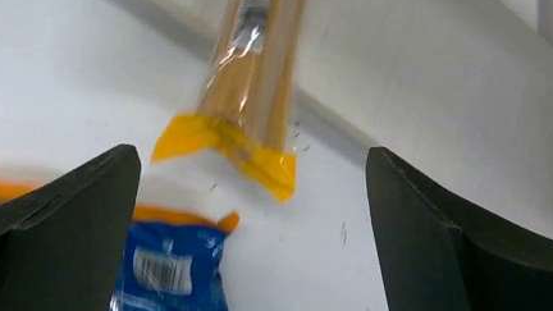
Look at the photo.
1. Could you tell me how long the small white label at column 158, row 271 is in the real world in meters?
Approx. 0.034m
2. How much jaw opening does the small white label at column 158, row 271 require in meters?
Approx. 0.020m
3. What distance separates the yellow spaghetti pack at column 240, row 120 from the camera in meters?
Approx. 0.268m
